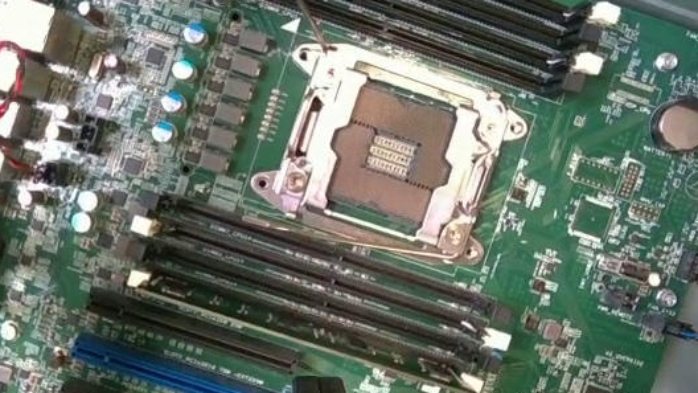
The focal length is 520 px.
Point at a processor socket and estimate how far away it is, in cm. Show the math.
Location: (395, 142)
Endpoints: (296, 122), (486, 189)
Apparent size = sqrt((486 - 296)^2 + (189 - 122)^2) = 201 px
True size ≈ 8.4 cm
Distance from the camera = focal length * true size / apparent size = 520 * 8.4 / 201 = 21.7 cm
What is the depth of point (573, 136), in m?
0.220
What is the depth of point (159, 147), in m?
0.218
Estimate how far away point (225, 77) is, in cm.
21.6
